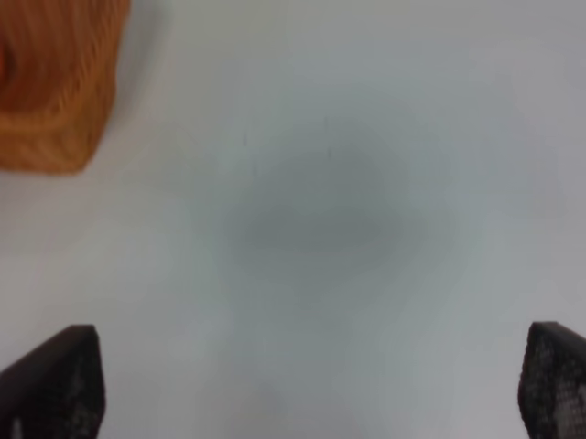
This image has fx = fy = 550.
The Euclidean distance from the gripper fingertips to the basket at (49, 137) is 37 centimeters.
